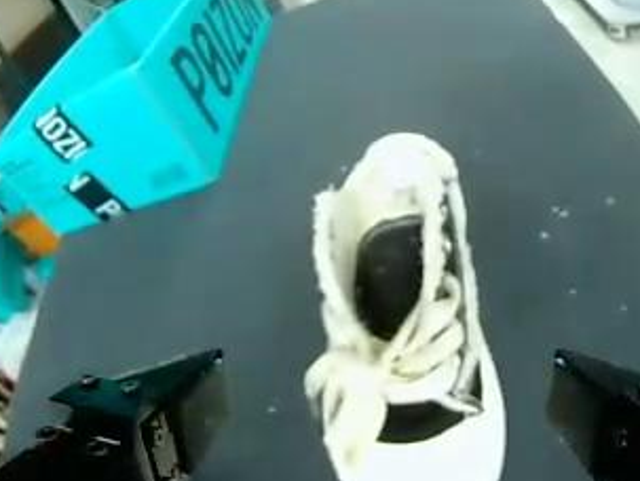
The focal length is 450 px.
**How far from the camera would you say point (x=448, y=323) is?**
About 19.1 cm

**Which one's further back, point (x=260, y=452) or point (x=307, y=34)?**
Point (x=307, y=34)

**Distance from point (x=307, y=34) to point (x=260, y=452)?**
About 55.9 cm

